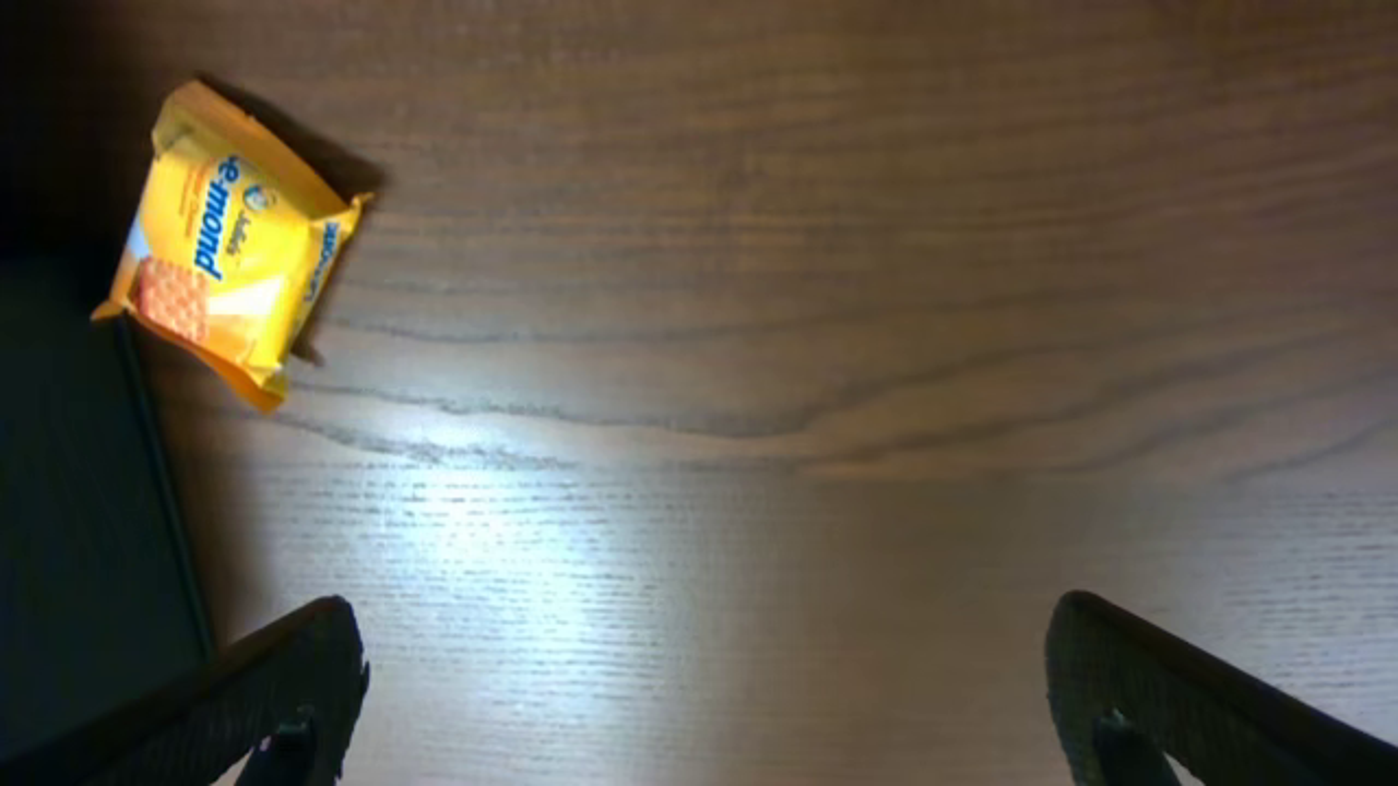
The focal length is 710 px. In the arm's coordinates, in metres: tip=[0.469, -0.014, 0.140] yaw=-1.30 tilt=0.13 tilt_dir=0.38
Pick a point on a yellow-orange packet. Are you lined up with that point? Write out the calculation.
Yellow-orange packet: at (232, 243)
Where the gripper would land: (701, 360)
Offset right in the picture ≈ -0.136 m
Offset up in the picture ≈ 0.040 m
Picture right, in the arm's axes = (cos(yaw), sin(yaw)) = (cos(-1.30), sin(-1.30)) = (0.267, -0.964)
Picture up, in the arm's axes = (-sin(yaw), cos(yaw)) = (0.964, 0.267)
Move = offset right × picture right + offset up × picture up = -0.136 × (0.267, -0.964) + 0.040 × (0.964, 0.267) = (0.002, 0.142) m
Goal = tip + move = (0.469, -0.014) + (0.002, 0.142) = (0.471, 0.128) m
Distance to move = √(0.002² + 0.142²) = 0.142 m
Lined up (within 0.02 m)? 0.142 ≥ 0.02, so no
